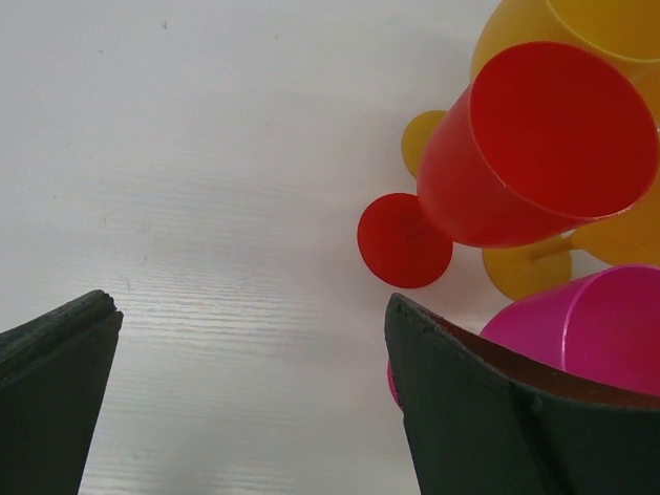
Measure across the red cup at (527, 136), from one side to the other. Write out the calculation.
Physical size ≈ 8.1 cm
Edges: (499, 52), (560, 232)
Size in the image = √((560 − 499)² + (232 − 52)²) = 190 px
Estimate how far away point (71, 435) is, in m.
0.115
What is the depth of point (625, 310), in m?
0.198
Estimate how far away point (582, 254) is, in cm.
36.1
